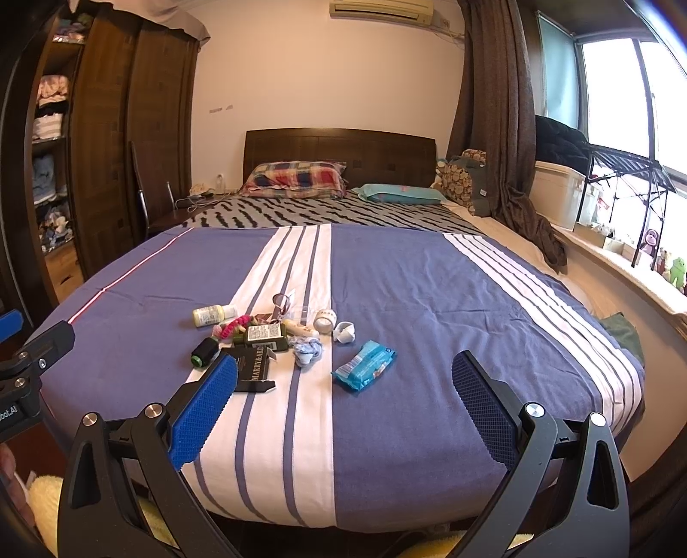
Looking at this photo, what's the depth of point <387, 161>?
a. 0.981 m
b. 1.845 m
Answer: b
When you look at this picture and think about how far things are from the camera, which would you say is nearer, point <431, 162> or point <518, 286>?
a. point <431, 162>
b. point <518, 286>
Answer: b
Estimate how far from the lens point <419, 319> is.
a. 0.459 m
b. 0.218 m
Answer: a
